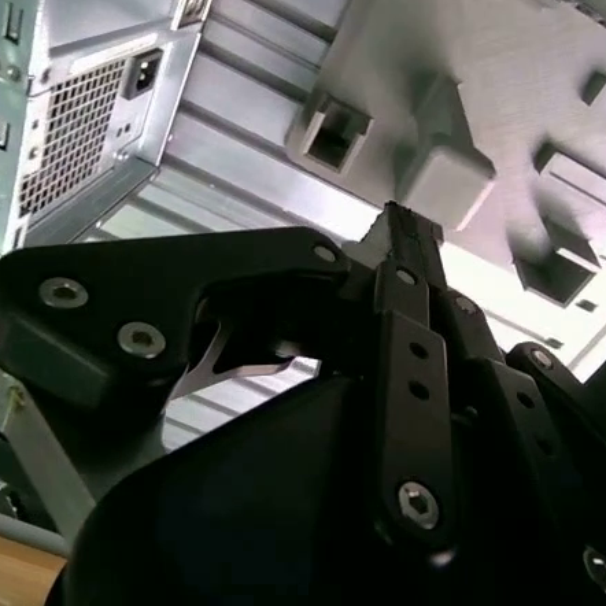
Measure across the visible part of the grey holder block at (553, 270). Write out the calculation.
True size ≈ 4.6 cm
Edge pixels: (537, 294), (578, 236)
Apparent size = sqrt((578 - 537)^2 + (294 - 236)^2) = 71 px
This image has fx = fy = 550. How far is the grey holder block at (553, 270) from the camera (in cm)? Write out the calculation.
Depth = focal length * true size / apparent size = 550 * 4.6 / 71 = 35.6 cm
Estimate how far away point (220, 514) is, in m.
0.061
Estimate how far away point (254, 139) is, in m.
0.350
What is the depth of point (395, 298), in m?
0.116
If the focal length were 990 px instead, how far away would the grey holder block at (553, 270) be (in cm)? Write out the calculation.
Depth = focal length * true size / apparent size = 990 * 4.6 / 71 = 64.1 cm
